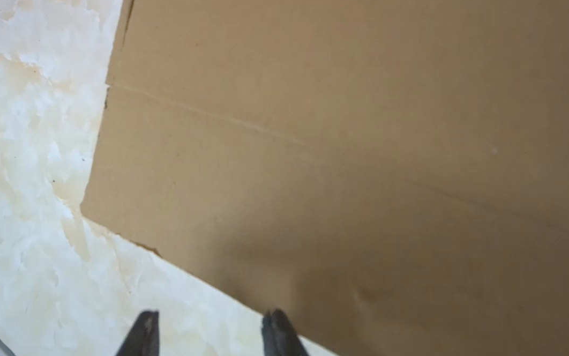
### closer to camera: the spot at x=184, y=327 or the spot at x=553, y=266?
A. the spot at x=553, y=266
B. the spot at x=184, y=327
A. the spot at x=553, y=266

### closer to camera: the spot at x=255, y=243 or the spot at x=511, y=46?
A. the spot at x=511, y=46
B. the spot at x=255, y=243
A. the spot at x=511, y=46

### Estimate depth: the spot at x=446, y=198.
A. 4 inches
B. 2 inches
C. 7 inches
A. 4 inches

### Camera-to-spot at x=275, y=171 range?
A. 3 inches
B. 4 inches
C. 7 inches
B. 4 inches

### does the spot at x=363, y=216 sit further than 8 inches away from the lens
A. No
B. Yes
A. No

